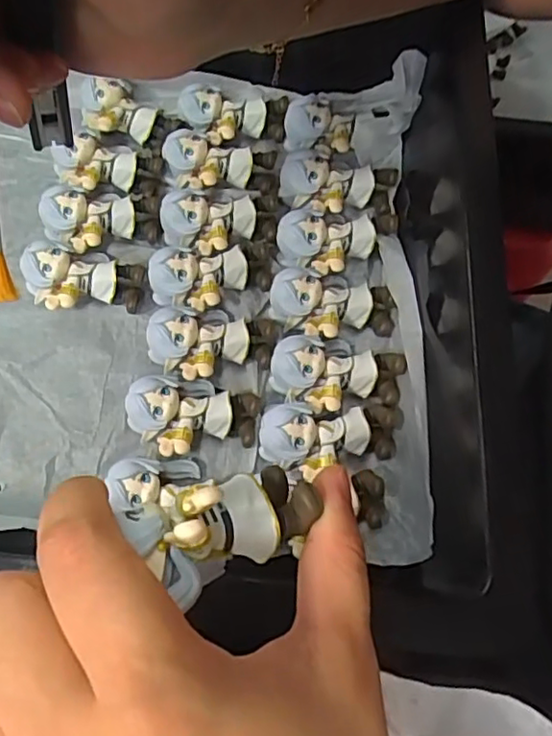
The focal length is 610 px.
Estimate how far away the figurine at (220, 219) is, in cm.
33.1
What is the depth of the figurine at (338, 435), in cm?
29.4
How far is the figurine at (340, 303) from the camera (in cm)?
31.7
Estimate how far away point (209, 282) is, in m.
0.310
